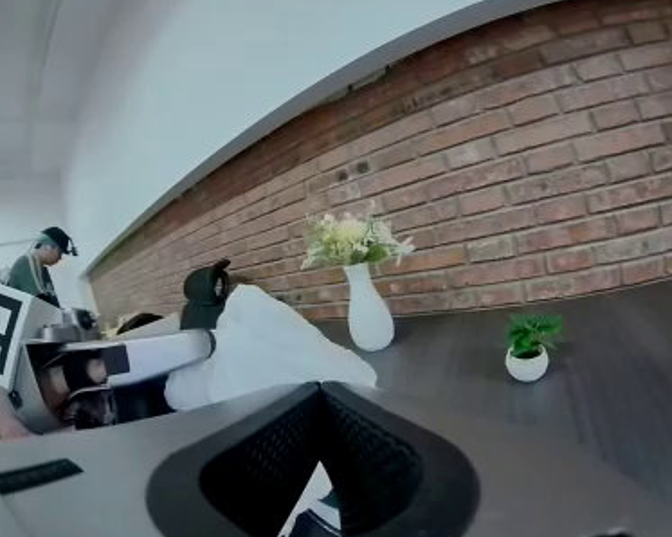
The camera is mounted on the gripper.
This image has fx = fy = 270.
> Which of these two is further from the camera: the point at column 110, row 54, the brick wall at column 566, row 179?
The point at column 110, row 54.
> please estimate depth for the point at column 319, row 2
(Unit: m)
0.523 m.
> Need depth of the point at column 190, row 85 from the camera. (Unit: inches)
33.1 in.
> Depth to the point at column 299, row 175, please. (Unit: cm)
83.9 cm.
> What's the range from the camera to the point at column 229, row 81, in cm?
73.7 cm.
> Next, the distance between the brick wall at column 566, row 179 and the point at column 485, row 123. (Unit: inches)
8.9 in.
